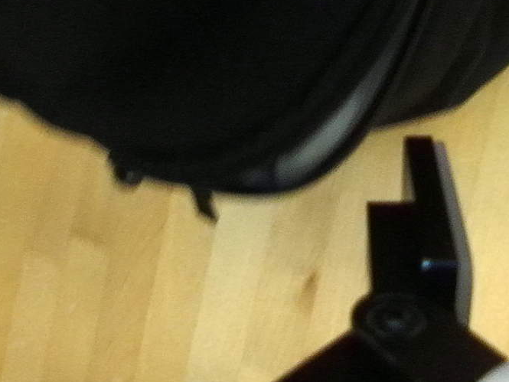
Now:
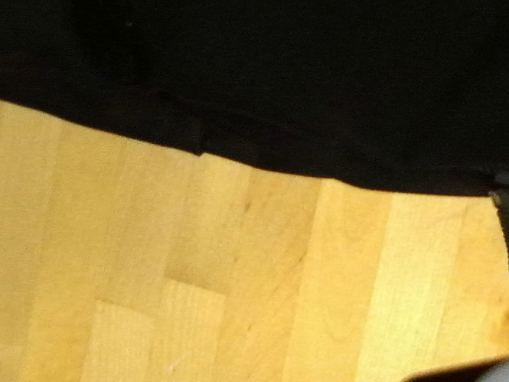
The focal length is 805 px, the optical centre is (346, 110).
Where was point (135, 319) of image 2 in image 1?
[49, 267]
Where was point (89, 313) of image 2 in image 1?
[20, 260]
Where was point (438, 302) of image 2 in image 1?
[255, 269]
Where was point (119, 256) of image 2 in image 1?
[41, 216]
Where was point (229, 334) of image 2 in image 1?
[110, 284]
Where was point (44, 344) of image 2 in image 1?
out of view
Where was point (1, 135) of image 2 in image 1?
out of view
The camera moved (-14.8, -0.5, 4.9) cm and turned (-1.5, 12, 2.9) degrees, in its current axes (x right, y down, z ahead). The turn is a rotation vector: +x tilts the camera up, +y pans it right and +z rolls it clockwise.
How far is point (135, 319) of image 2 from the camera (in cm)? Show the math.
In image 1: (49, 267)
Lens distortion: small
Corrected for the turn = (49, 267) rotated by (1.5, -12, -2.9) degrees = (-150, 282)
Shift in x = -150 − 135 = -285 px
Pixels from centre = -150 − 346 = -496 px
Depth = (focal length × move right − pixels from centre × move ahead) / shift = (805 × (-14.8) − (-496) × 4.9) / (-285) = (-11914 − (-2430.4)) / (-285) = -9483.6 / (-285) = 33.3 cm
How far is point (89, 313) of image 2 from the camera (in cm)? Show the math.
In image 1: (20, 260)
Lens distortion: small
Corrected for the turn = (20, 260) rotated by (1.5, -12, -2.9) degrees = (-187, 277)
Shift in x = -187 − 89 = -276 px
Pixels from centre = -187 − 346 = -533 px
Depth = (focal length × move right − pixels from centre × move ahead) / shift = (805 × (-14.8) − (-533) × 4.9) / (-276) = (-11914 − (-2611.7)) / (-276) = -9302.3 / (-276) = 33.7 cm
